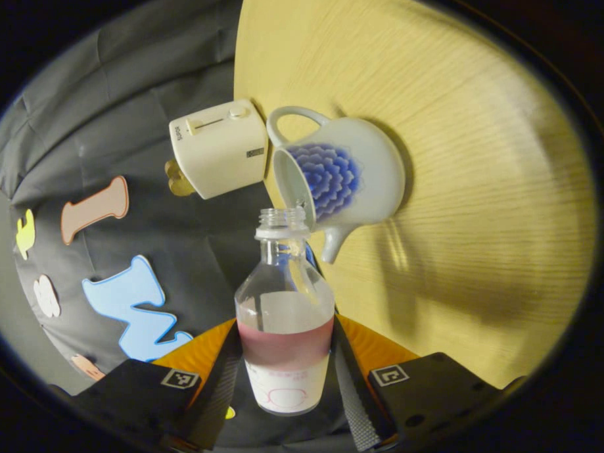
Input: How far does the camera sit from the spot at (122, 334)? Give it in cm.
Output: Depth: 38.9 cm.
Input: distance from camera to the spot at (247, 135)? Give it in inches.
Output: Depth: 13.0 in.
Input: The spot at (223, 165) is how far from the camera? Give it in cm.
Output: Its depth is about 36.8 cm.
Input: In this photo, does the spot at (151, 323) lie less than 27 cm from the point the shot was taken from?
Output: No
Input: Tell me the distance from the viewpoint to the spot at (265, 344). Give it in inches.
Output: Estimated at 3.8 in.
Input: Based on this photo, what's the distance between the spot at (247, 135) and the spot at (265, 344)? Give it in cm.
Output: About 35.6 cm, straight-line.
